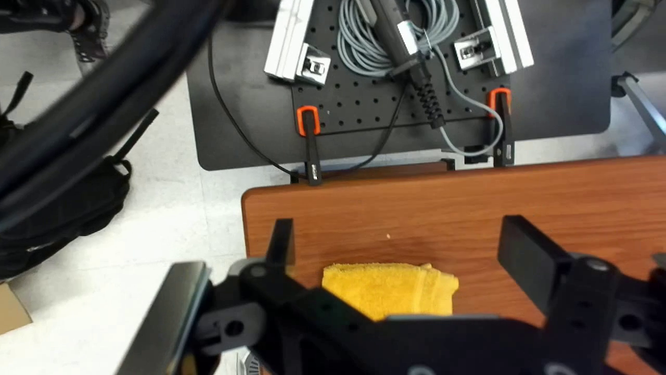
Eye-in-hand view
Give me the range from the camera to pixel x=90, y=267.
128.6 cm
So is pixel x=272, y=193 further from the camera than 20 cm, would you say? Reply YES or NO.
YES
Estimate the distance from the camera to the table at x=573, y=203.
52.5 cm
